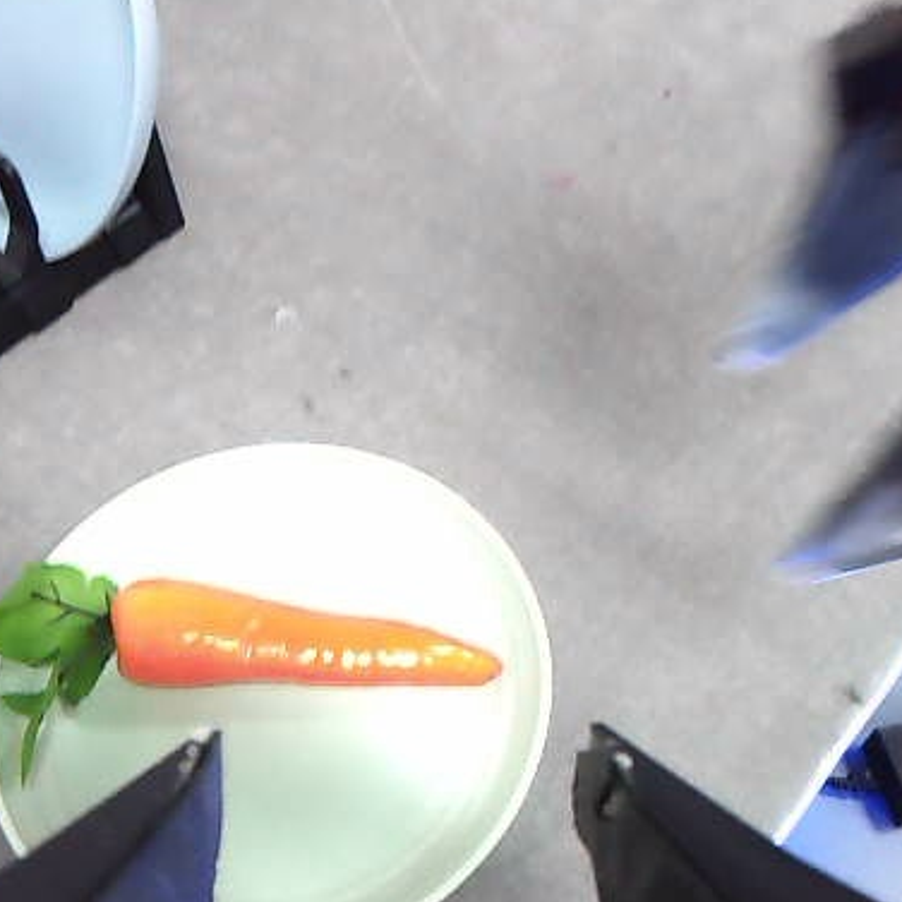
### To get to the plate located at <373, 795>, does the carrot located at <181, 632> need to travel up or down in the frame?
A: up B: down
B

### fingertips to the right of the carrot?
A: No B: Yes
B

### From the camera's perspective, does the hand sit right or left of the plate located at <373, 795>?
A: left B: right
B

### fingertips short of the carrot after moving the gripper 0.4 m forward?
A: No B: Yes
A

